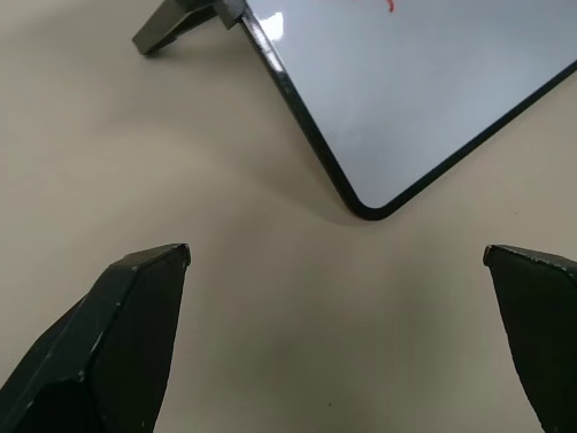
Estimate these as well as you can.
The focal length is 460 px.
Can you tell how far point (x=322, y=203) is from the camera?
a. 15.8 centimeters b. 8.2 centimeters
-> a
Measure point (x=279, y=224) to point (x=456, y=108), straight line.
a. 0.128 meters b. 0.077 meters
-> b
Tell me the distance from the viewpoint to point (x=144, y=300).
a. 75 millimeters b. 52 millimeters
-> a
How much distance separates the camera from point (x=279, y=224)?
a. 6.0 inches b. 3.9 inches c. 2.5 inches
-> a
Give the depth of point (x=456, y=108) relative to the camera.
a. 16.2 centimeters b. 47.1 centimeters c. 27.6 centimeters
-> a
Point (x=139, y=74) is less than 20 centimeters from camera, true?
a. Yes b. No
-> a
